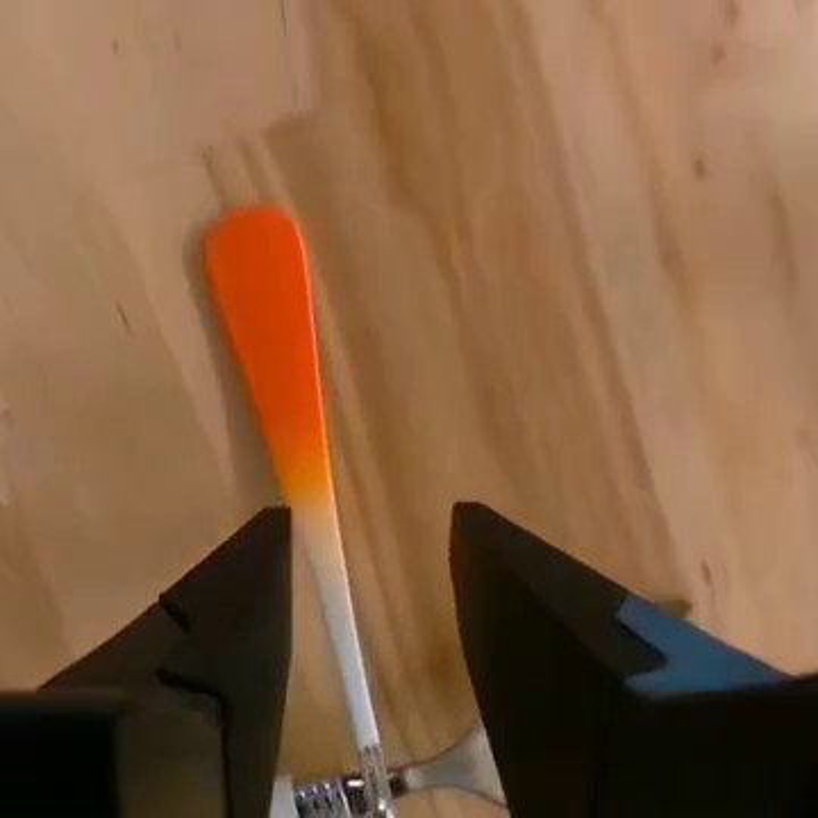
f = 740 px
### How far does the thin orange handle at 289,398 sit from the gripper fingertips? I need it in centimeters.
3.2

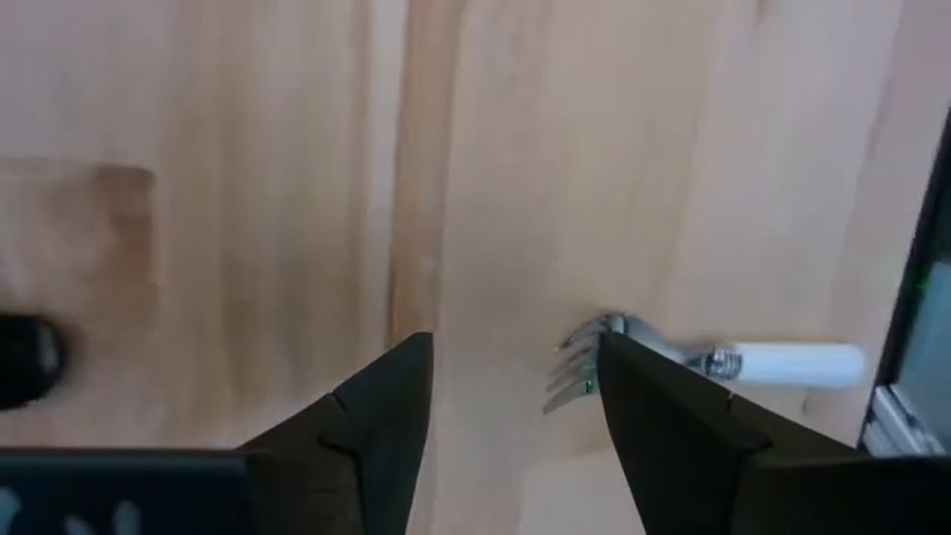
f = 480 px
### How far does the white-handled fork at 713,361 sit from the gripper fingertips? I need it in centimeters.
7.9

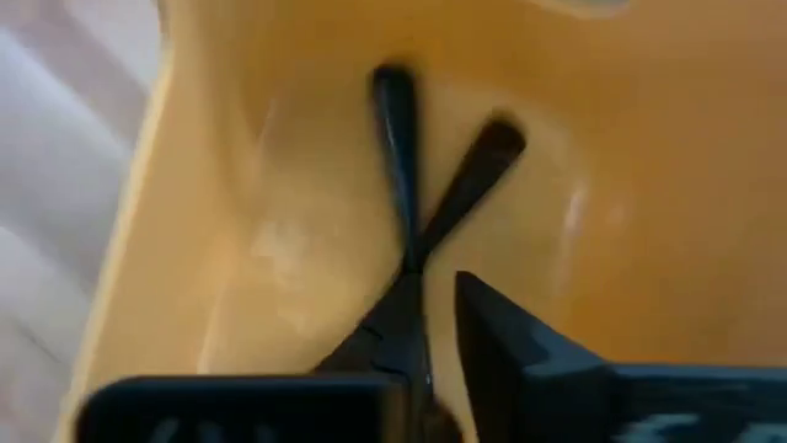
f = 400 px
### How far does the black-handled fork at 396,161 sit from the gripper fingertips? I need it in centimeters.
5.1

